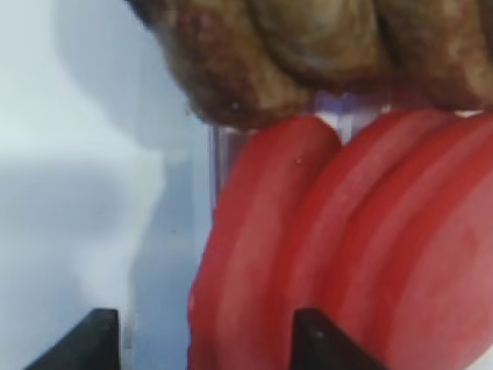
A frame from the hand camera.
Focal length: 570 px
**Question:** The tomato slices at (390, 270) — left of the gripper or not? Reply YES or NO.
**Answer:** NO

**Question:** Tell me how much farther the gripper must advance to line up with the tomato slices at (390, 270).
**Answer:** 15 mm

